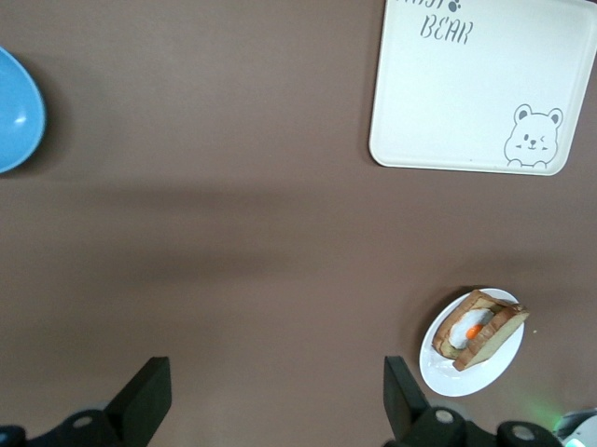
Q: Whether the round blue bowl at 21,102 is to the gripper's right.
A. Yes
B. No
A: B.
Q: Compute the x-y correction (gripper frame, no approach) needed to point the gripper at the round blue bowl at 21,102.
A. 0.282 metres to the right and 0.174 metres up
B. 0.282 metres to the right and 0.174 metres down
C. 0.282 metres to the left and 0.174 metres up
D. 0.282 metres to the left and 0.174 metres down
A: C.
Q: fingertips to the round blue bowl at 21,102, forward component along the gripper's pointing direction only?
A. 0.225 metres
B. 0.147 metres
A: A.
